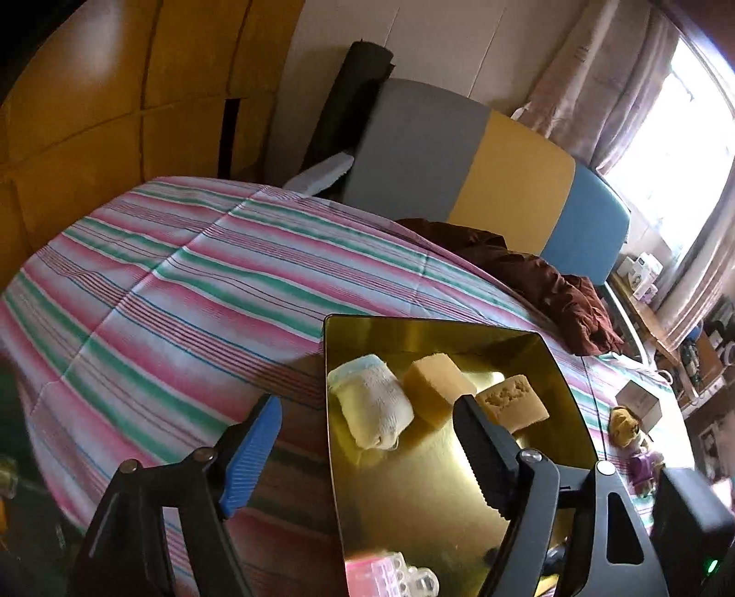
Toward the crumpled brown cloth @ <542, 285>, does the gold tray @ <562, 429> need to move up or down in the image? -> up
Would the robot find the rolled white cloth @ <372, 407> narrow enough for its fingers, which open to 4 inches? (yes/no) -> yes
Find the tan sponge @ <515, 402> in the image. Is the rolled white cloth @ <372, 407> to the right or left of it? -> left
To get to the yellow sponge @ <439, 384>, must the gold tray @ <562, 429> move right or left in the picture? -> left
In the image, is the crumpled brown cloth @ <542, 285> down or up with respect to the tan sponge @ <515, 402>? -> up
